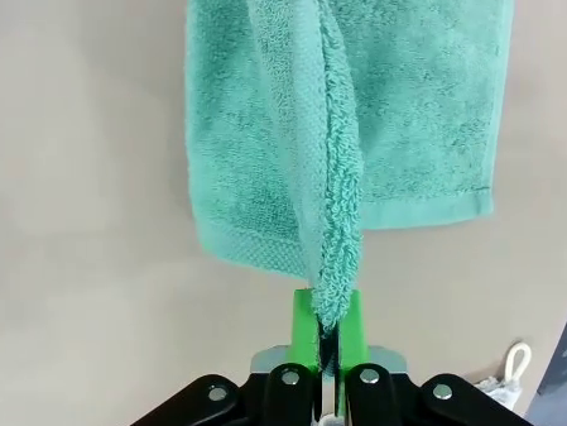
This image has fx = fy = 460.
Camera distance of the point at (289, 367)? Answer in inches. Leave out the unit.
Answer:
4.3
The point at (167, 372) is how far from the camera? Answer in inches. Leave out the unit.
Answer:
11.7
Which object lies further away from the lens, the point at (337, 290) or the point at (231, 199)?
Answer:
point at (231, 199)
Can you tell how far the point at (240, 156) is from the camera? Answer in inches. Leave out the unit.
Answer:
9.1
